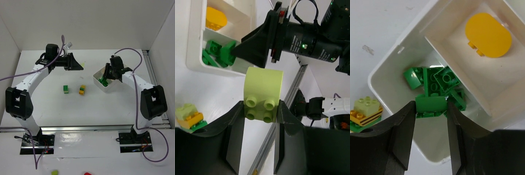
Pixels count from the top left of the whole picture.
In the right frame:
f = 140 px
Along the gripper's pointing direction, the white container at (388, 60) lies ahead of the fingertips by 5.6 centimeters.
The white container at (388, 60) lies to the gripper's left.
